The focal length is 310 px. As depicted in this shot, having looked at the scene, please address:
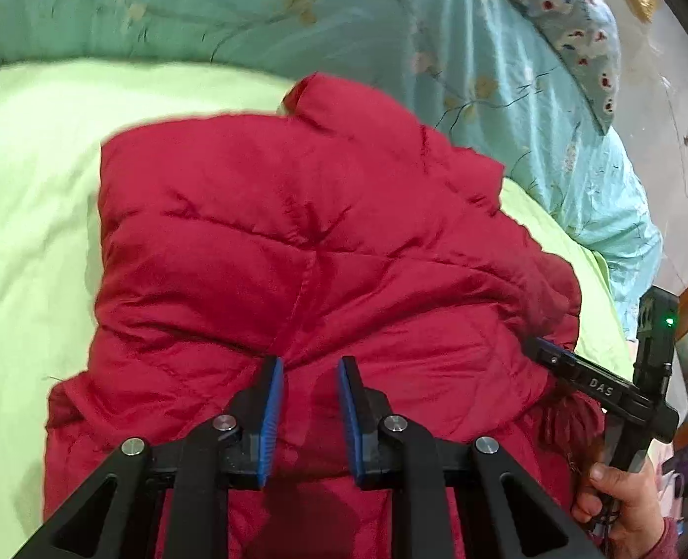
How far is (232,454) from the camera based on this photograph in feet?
0.208

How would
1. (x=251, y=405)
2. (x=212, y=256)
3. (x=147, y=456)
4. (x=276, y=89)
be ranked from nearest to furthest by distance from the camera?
(x=147, y=456) < (x=251, y=405) < (x=212, y=256) < (x=276, y=89)

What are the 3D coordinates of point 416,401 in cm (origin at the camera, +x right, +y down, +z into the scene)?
(3.3, 5.3, 12.4)

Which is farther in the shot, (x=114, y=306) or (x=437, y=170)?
(x=437, y=170)

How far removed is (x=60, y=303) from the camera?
0.114 meters

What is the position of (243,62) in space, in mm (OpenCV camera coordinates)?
(-100, -235, 254)

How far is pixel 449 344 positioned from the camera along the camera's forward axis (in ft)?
0.472

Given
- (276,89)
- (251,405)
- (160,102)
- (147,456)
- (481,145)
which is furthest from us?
(481,145)

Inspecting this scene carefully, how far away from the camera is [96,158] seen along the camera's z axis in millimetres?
156

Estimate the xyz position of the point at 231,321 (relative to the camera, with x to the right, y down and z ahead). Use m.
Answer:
(-0.043, 0.016, 0.111)

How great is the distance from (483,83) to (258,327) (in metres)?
0.413

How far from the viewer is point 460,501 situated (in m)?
0.062

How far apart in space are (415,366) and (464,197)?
21.7 centimetres

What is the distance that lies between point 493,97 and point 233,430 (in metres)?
0.462

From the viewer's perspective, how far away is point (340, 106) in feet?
0.732

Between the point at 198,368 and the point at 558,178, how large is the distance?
2.173 feet

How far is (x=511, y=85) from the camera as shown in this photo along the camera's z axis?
0.323m

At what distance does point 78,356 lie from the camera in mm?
109

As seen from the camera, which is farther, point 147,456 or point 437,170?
point 437,170

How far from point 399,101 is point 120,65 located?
1.092 feet

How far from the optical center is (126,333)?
0.094 meters

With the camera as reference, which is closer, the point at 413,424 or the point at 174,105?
the point at 413,424

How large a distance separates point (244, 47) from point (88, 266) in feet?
0.869
